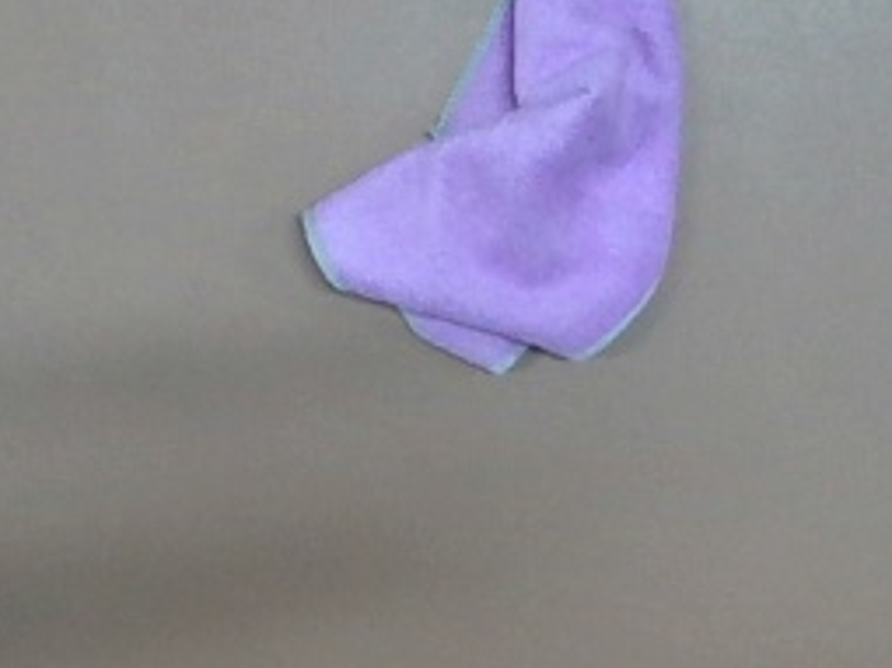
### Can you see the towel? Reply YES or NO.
YES

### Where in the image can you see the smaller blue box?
This photo doesn't show any smaller blue box.

